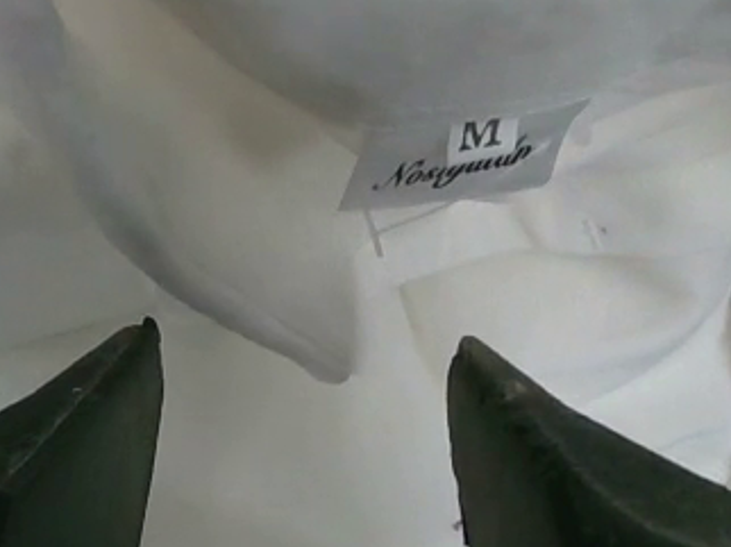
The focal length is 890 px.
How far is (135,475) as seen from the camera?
0.415ft

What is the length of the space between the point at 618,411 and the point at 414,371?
54 mm

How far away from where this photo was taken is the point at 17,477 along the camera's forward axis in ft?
0.275

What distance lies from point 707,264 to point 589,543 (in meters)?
0.142

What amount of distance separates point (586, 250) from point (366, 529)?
0.264 ft

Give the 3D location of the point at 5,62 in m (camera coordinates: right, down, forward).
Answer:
(-0.044, -0.026, 0.106)

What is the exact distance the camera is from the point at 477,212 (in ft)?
0.673

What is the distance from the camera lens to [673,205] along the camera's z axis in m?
0.197

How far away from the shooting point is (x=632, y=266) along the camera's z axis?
20.8 cm

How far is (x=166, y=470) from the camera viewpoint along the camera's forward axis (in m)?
0.191

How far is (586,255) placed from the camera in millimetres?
208

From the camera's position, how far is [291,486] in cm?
19.9

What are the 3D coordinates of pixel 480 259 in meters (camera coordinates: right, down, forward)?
(0.027, -0.003, 0.213)

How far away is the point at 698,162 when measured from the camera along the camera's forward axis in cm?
19.5

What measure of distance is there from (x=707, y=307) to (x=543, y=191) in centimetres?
5.0

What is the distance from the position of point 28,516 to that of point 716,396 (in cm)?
19.8

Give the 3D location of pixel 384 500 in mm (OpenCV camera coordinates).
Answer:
(4, 52, 209)
